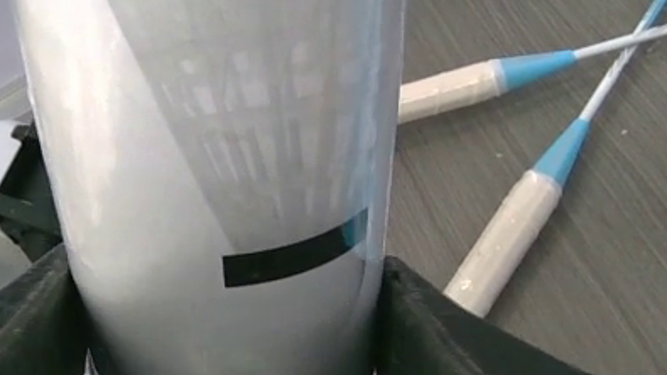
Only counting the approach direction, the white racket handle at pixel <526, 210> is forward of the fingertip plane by 14.9 cm.
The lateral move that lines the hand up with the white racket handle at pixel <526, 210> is 16.2 cm to the right.
